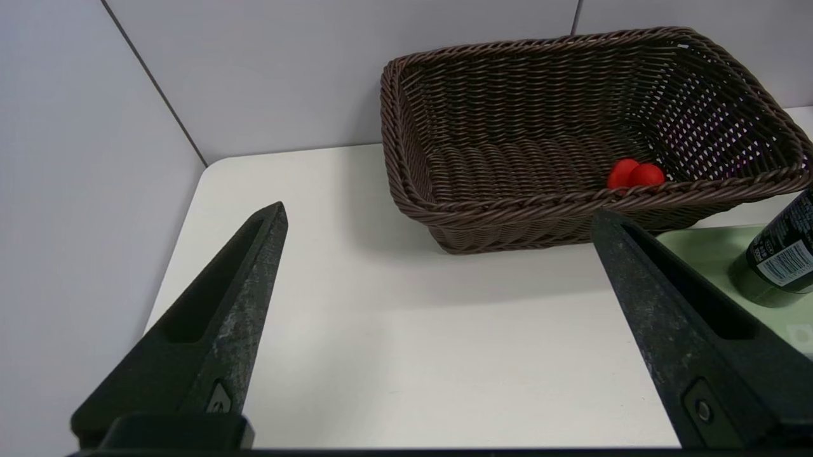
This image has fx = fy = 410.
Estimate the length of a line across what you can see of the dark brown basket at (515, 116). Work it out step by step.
True size: about 30.1 cm
Edge pixels: (385, 157), (791, 120)
Size in the image = sqrt((791 - 385)^2 + (157 - 120)^2) = 408 px
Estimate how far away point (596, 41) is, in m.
0.374
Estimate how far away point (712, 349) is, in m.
0.071
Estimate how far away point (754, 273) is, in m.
0.301
